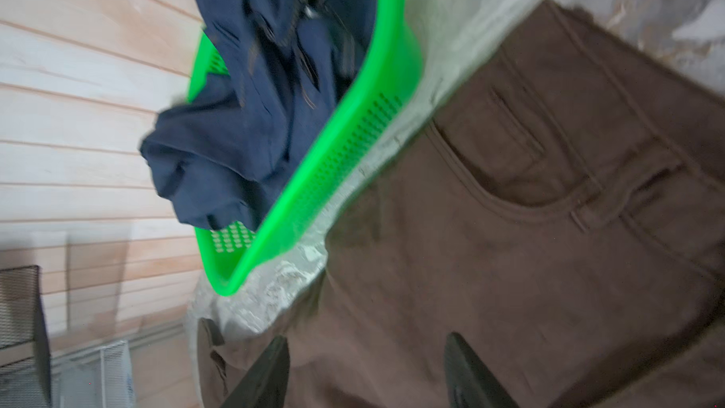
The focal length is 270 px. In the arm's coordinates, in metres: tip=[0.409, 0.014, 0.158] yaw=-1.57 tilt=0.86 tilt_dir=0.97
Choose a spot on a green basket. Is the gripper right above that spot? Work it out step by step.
Green basket: pixel (235, 248)
Going straight down, the gripper lands at: (492, 268)
Error right in the picture ≈ -0.311 m
Error up in the picture ≈ -0.020 m (measured parallel to the ground, though from here the point appears above the landing spot)
Picture right, in the arm's axes = (cos(yaw), sin(yaw)) = (cos(-1.57), sin(-1.57)) = (0.001, -1.000)
Picture up, in the arm's axes = (-sin(yaw), cos(yaw)) = (1.000, 0.001)
Move = error right × picture right + error up × picture up = -0.311 × (0.001, -1.000) + (-0.020) × (1.000, 0.001) = (-0.020, 0.311) m
Goal = tip + move = (0.409, 0.014) + (-0.020, 0.311) = (0.389, 0.325) m
Distance to move = √((-0.020)² + 0.311²) = 0.312 m
Lined up (within 0.02 m)? 0.312 ≥ 0.02, so no
